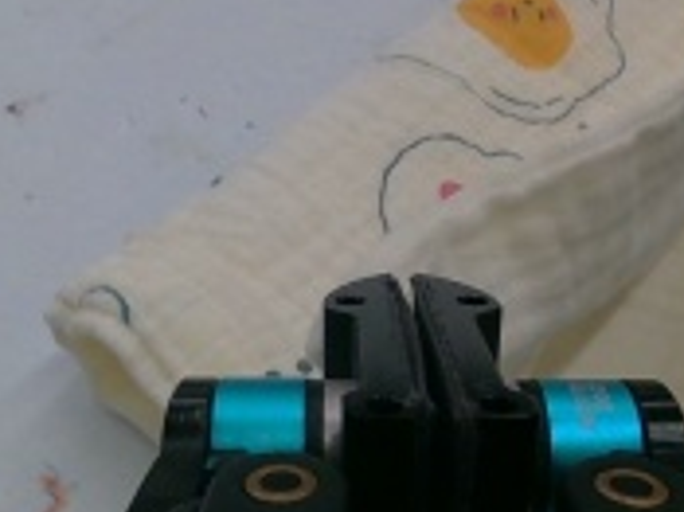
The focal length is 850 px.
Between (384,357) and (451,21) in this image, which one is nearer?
(384,357)

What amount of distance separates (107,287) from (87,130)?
0.087 meters

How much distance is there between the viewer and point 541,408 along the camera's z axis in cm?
8.6

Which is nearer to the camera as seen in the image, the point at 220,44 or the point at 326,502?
the point at 326,502

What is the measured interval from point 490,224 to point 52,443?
10.0 centimetres

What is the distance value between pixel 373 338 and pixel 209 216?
10.7 centimetres

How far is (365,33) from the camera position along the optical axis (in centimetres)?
27.2

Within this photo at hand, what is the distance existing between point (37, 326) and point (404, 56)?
0.122 metres

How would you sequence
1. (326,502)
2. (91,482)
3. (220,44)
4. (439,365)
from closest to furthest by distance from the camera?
(326,502) < (439,365) < (91,482) < (220,44)

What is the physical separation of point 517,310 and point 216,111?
0.116m

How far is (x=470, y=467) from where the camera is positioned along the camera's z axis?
0.079 m

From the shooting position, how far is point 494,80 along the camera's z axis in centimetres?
23.5

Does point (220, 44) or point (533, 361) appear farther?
point (220, 44)

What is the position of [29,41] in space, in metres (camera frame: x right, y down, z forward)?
(-0.104, -0.071, 0.284)

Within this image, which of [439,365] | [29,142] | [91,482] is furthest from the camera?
[29,142]

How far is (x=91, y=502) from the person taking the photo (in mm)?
162

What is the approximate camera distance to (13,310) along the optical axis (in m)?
0.199

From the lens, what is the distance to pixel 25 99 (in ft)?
0.853

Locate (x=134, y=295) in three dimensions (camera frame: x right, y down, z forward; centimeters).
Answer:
(-4.3, 0.8, 17.4)

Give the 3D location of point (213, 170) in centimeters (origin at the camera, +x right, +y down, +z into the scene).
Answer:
(-3.5, -2.3, 23.0)

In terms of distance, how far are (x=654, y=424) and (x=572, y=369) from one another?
3.70 inches

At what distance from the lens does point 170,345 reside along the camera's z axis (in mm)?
168

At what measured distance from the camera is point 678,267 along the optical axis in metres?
0.195
